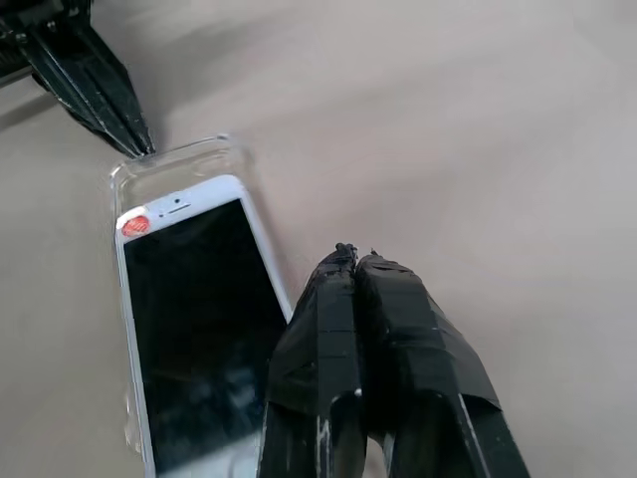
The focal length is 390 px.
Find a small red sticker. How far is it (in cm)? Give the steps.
Location: (135, 226)
Edge pixels: (123, 231), (149, 222)
Size in the image = √((149 - 123)² + (231 - 222)²) = 28 px
Real size ≈ 1.1 cm
Distance = focal length · real size / size in the image = 390 · 1.1 / 28 = 15.3 cm
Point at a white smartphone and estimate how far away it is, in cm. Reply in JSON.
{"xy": [220, 249], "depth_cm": 15.2}
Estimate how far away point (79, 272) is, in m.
0.15
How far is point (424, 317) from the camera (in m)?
0.07
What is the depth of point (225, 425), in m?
0.12
